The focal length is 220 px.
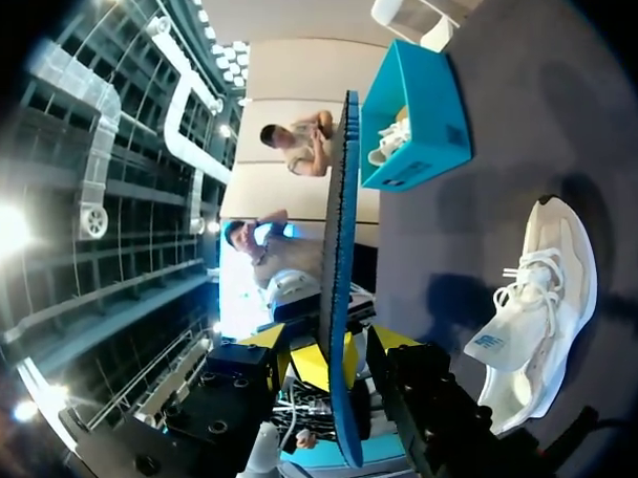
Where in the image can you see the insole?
(340, 240)

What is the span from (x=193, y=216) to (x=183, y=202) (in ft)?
1.72

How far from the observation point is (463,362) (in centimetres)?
31.4

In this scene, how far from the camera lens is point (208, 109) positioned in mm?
4942

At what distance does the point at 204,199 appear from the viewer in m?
5.96

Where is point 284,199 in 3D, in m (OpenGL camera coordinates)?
(-0.312, 0.359, -1.980)

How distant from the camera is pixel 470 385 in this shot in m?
0.27

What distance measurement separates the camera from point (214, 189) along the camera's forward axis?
6157mm

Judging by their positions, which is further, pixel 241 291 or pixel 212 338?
pixel 212 338

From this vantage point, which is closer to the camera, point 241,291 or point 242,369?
point 242,369

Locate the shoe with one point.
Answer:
[534, 303]

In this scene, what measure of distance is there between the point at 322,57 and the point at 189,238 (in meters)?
5.86

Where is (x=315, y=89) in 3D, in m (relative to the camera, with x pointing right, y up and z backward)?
(-0.060, 1.692, -2.087)

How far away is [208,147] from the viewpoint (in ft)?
18.01

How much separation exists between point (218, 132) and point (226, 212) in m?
5.04

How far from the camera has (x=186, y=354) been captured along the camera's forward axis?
5.04m

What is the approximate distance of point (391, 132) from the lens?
504 millimetres

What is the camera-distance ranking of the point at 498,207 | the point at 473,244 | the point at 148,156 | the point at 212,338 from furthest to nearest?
the point at 212,338 → the point at 148,156 → the point at 473,244 → the point at 498,207

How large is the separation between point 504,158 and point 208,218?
22.745 feet
